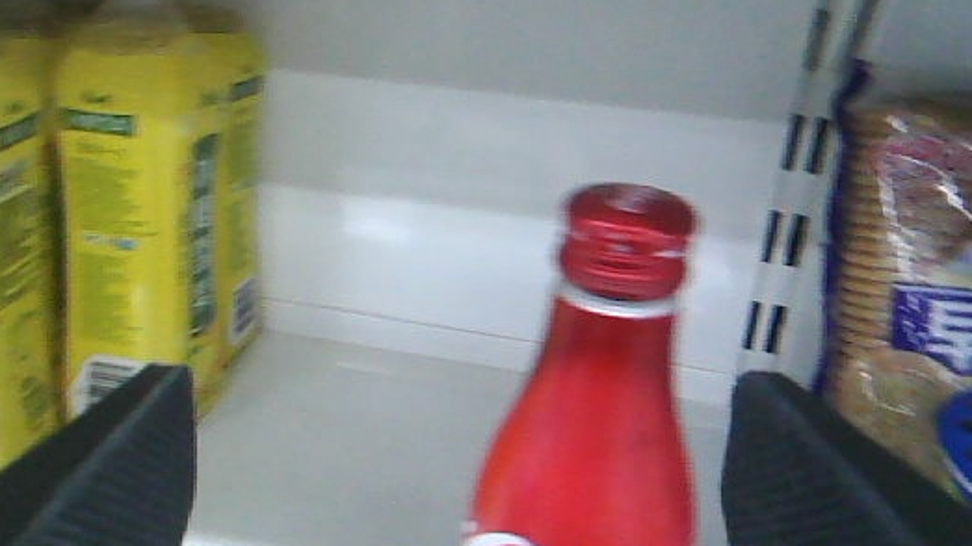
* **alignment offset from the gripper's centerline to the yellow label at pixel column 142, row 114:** 12.8 cm left / 2.4 cm down
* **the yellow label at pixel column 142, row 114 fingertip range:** 28.3 cm
